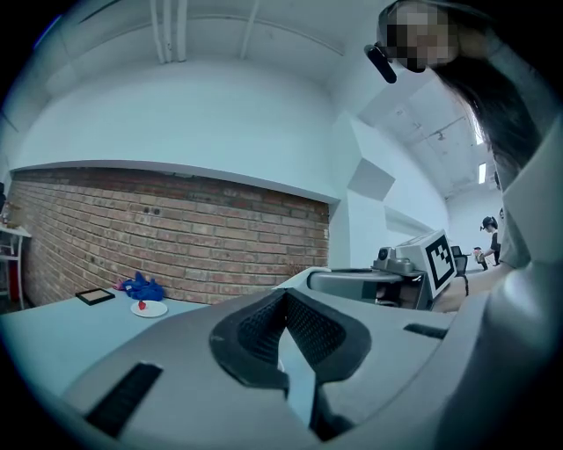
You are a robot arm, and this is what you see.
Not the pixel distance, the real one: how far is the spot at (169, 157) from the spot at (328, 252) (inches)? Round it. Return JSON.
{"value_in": 43}
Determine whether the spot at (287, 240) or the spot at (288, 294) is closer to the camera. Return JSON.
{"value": "spot at (288, 294)"}
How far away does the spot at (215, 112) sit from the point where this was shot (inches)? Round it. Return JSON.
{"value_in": 25}
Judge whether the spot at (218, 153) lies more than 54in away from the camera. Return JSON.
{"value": false}
